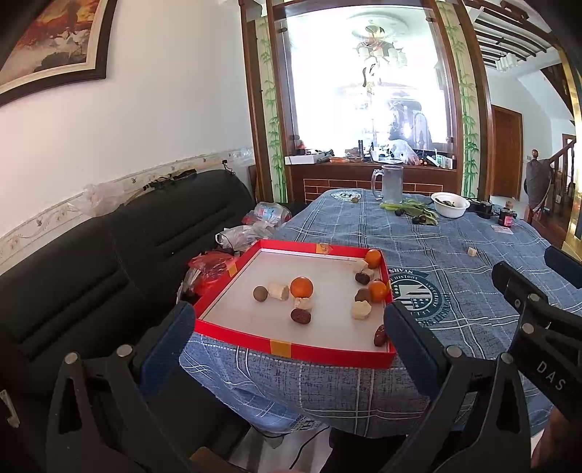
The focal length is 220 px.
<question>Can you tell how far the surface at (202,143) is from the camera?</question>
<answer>Approx. 138 cm.</answer>
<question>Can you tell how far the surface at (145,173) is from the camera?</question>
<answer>Approx. 101 cm.</answer>
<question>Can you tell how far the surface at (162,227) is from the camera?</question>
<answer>Approx. 92 cm.</answer>
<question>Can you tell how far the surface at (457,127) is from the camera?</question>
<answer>Approx. 96 cm.</answer>
